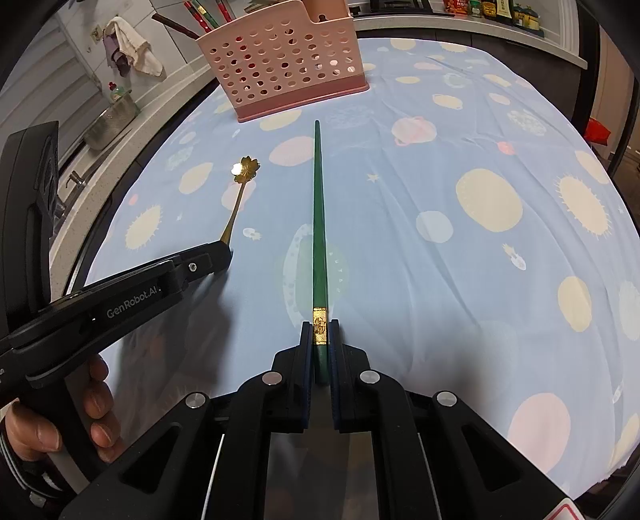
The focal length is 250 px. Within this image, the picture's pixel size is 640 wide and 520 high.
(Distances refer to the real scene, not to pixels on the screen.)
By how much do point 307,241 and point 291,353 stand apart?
79mm

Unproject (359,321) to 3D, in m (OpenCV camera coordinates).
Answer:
(0.019, 0.027, 0.124)

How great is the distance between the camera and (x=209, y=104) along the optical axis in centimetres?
40.4

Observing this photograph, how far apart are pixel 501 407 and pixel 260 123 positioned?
13.61 inches

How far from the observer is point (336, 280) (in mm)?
139

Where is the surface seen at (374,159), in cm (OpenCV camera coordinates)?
(4.1, -8.5, 17.7)

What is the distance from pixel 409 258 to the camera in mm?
133

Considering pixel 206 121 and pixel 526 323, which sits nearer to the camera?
pixel 526 323

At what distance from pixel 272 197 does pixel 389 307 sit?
123mm

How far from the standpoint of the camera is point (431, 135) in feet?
0.581

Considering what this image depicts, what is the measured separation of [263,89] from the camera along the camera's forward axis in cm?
24.8

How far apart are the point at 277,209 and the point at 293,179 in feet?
0.104

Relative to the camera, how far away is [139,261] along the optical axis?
207 mm

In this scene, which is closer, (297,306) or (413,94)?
(297,306)

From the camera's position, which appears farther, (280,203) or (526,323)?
(280,203)

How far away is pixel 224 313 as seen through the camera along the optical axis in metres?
0.148

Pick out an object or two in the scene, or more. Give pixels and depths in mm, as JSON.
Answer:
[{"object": "long green chopstick", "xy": [319, 224], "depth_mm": 159}]

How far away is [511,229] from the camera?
0.121 m
